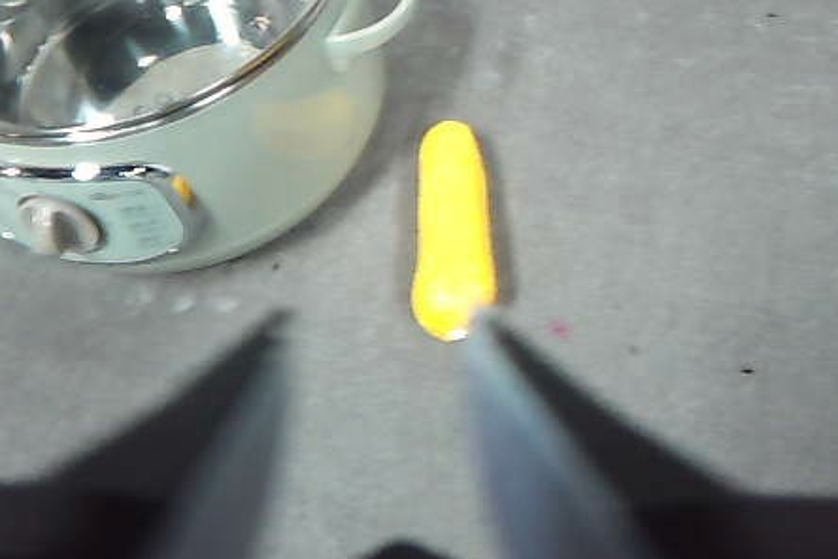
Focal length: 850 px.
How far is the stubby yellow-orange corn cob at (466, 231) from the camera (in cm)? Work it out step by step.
Physical span: about 4.2 cm
Opposite edges: (416, 231), (495, 231)
Span in pixels = 495 - 416 = 79 px
Distance from the camera = focal length * physical span / span in pixels = 850 * 4.2 / 79 = 45.2 cm
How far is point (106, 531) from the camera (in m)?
0.054
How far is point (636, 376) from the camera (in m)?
0.413
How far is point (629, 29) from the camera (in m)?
0.547
